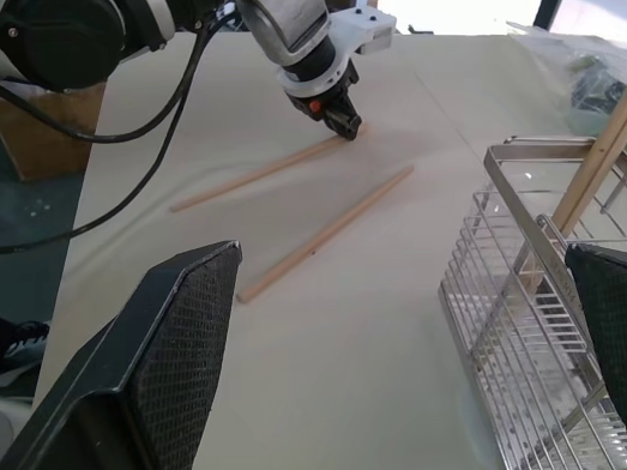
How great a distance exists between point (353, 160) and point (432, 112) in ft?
0.500

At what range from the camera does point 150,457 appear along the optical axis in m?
0.064

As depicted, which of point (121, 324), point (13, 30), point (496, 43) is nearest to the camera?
point (121, 324)

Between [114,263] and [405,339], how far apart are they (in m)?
0.224

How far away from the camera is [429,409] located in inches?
11.57

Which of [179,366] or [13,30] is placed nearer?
[179,366]

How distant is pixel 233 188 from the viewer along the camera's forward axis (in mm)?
433

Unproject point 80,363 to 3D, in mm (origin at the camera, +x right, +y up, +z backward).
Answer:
(-30, -17, -63)

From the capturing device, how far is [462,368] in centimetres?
31.6

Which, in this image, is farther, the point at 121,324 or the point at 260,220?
the point at 260,220

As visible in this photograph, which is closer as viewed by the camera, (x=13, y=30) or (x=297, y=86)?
(x=13, y=30)

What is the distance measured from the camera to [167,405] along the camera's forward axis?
6.7cm

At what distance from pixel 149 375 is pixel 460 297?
12.50 inches

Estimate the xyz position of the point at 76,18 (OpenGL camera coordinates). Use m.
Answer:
(-0.124, 0.114, -0.247)

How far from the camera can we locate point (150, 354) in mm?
63

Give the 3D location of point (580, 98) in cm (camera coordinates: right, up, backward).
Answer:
(30.6, 15.6, -52.2)

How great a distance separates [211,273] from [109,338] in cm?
2.4

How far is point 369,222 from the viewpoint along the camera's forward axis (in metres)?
0.414

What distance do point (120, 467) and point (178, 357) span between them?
0.051 feet

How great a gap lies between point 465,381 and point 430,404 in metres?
0.031

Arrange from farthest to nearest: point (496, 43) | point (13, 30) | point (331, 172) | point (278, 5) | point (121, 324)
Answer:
point (496, 43), point (331, 172), point (278, 5), point (13, 30), point (121, 324)

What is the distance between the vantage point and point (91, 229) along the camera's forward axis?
15.26 inches

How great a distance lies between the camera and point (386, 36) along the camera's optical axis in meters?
0.454
